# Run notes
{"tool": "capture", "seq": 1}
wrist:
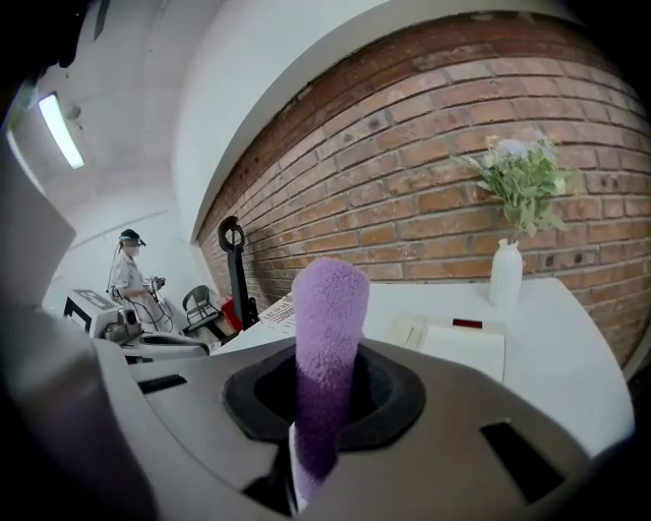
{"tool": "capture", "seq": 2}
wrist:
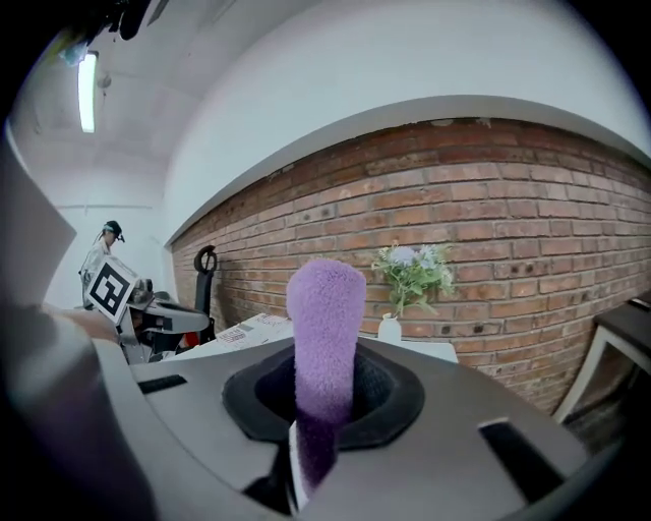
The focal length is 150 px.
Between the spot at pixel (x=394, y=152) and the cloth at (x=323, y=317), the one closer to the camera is the cloth at (x=323, y=317).
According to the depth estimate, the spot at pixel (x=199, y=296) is 810mm from the camera.
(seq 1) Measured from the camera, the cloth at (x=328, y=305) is 71mm away.
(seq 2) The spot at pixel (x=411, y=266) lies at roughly 331mm from the camera.
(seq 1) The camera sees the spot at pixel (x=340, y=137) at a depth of 383mm.
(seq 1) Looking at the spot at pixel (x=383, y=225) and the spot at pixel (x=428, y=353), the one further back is the spot at pixel (x=383, y=225).
